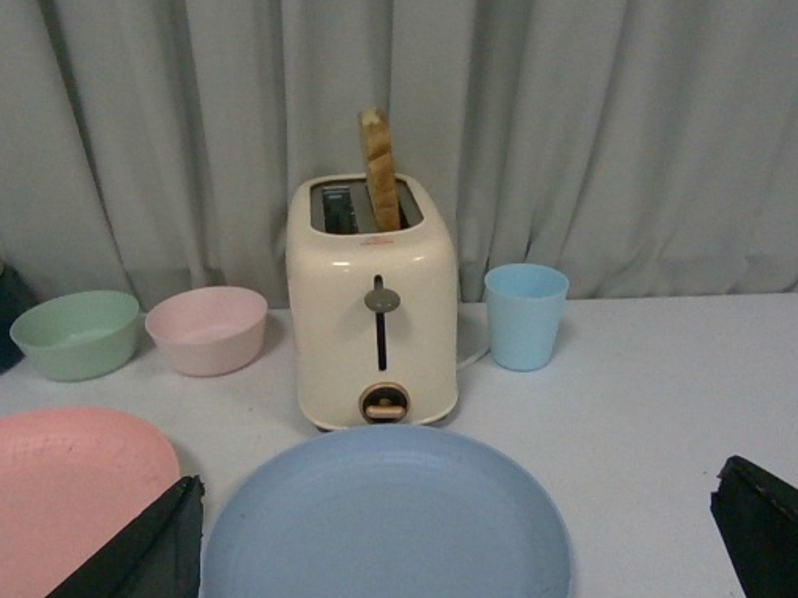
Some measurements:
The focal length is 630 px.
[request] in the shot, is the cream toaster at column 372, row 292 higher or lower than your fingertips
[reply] higher
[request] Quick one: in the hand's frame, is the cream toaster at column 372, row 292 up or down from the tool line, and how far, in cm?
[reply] down: 12 cm
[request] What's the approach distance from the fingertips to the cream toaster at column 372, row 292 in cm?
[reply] 31 cm
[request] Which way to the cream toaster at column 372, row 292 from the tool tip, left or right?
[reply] left
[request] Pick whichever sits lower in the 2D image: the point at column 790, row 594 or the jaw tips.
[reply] the point at column 790, row 594
